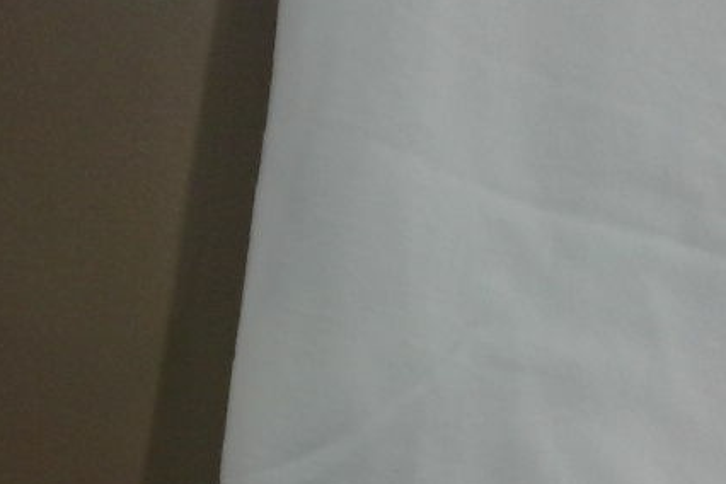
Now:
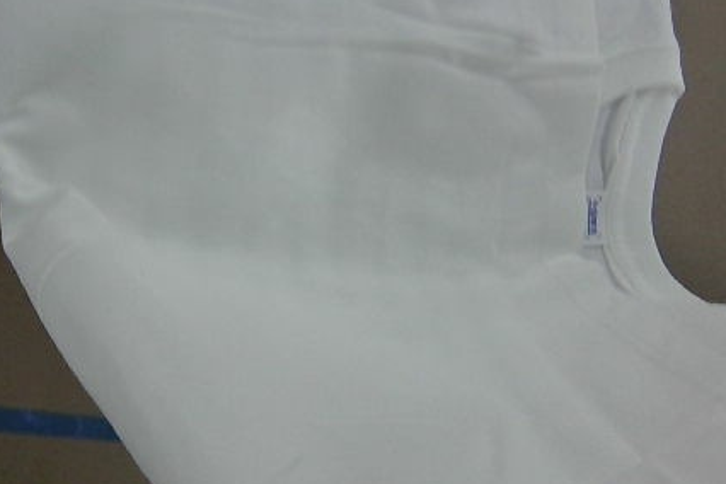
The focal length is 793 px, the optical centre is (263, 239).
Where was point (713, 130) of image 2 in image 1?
out of view
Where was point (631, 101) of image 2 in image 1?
out of view
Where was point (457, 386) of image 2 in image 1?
out of view
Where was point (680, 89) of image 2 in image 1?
out of view
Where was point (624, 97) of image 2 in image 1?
out of view
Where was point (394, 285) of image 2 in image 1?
out of view
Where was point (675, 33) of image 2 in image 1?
out of view
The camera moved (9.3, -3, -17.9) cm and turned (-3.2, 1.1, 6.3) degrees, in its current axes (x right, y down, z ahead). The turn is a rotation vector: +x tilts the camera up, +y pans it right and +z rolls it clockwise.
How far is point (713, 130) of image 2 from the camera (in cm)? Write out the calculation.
Match in image 1: out of view, so can't triangulate
Depth: about 45.3 cm
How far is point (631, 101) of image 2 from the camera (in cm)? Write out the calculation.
Match in image 1: out of view, so can't triangulate
Depth: about 43.0 cm
